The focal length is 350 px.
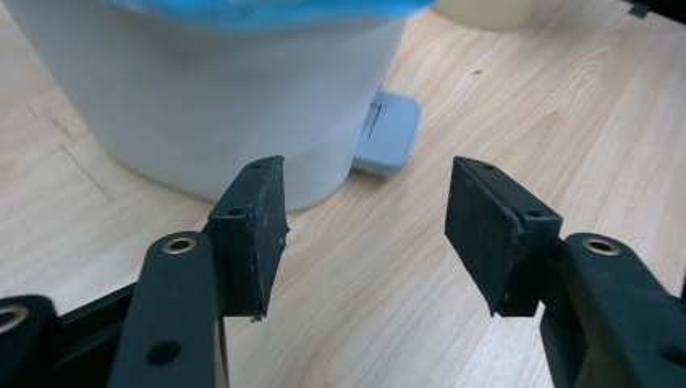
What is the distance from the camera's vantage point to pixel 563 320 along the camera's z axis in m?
0.067

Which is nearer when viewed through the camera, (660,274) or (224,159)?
(224,159)

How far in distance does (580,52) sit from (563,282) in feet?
1.429

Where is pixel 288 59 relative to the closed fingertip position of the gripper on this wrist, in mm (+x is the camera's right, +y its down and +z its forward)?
(-25, -46, 24)

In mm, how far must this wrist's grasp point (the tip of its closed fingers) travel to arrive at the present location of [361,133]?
121

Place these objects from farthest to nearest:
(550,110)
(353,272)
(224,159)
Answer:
(550,110), (353,272), (224,159)

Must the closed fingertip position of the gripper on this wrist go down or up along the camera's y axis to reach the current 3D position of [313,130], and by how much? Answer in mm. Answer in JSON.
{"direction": "up", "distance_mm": 26}

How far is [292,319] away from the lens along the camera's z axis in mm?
180

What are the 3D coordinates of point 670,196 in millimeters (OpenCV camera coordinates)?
(251, 2, 268)

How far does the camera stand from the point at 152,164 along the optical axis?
0.201 m

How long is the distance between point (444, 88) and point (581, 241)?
10.80 inches

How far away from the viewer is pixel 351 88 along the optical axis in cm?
16.0

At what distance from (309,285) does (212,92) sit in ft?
0.357

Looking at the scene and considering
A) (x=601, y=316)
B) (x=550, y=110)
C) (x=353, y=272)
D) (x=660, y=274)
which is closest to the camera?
(x=601, y=316)

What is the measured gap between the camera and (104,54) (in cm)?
14.4

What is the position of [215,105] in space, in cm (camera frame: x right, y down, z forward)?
(-5.5, -3.8, 15.1)

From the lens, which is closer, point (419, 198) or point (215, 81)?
point (215, 81)

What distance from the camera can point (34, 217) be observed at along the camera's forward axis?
0.196m

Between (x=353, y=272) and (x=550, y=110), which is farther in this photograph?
(x=550, y=110)

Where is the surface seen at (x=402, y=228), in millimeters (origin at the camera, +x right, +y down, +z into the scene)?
(37, 22, 221)

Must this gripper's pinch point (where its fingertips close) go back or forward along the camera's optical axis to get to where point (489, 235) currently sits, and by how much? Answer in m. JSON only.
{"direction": "back", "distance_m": 0.030}

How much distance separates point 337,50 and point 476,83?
23.6cm

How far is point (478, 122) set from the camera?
29.3cm

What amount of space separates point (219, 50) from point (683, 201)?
1.114 feet

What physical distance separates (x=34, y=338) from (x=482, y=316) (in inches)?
7.55

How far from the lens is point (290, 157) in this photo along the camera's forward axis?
7.06 inches

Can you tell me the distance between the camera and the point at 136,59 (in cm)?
14.0
